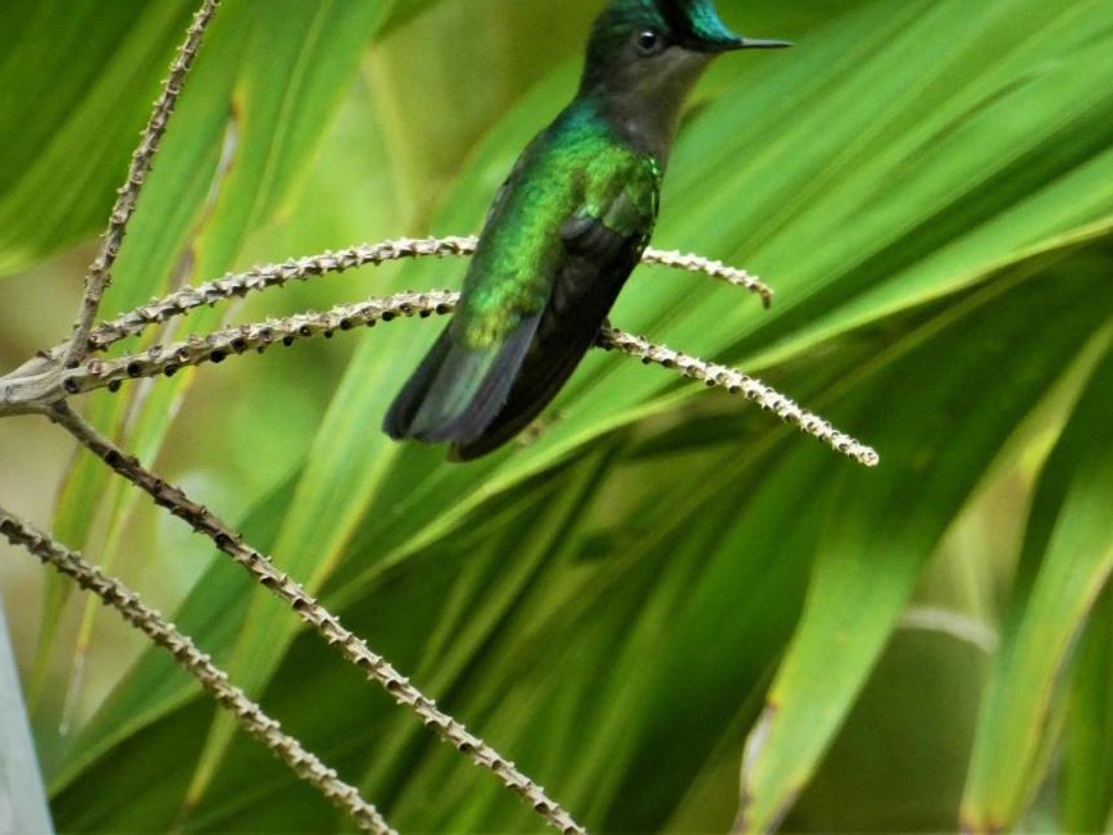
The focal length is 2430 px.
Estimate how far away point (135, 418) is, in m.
0.491
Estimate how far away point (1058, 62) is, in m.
0.490
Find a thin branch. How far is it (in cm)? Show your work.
Pixel: (360, 259)
Edge pixels: (92, 328), (757, 278)
Size in the image = √((757 - 92)² + (328 - 278)²) = 667 px
Actual size ≈ 9.6 cm
Distance from the camera = focal length · actual size / size in the image = 2430 · 9.6 / 667 = 35.0 cm
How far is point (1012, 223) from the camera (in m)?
0.470
